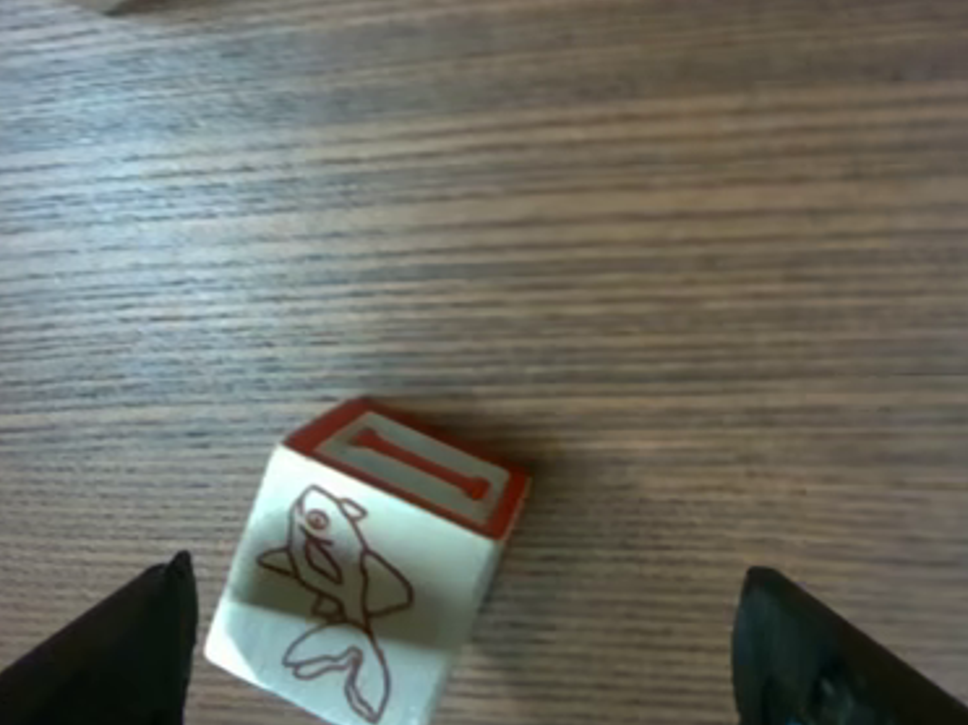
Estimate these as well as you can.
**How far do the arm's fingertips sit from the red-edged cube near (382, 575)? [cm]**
1.0

